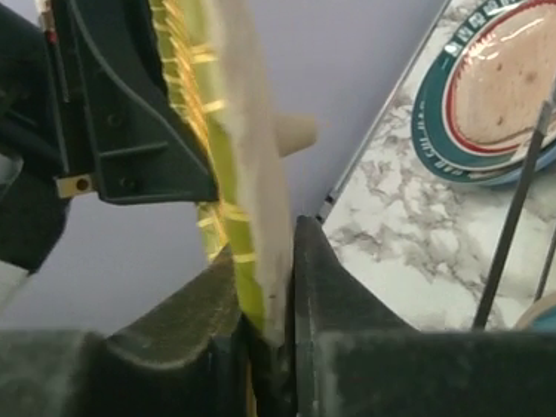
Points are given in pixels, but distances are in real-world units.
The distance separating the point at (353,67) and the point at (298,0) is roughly five inches.
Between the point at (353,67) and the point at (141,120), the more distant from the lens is the point at (353,67).
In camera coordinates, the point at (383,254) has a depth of twenty-four inches.
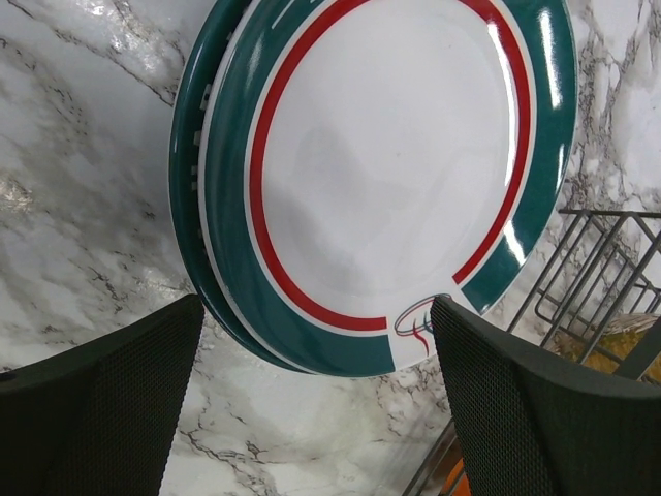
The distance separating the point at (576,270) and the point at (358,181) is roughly ten inches.
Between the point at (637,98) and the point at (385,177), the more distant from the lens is the point at (637,98).
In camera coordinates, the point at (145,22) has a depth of six inches.
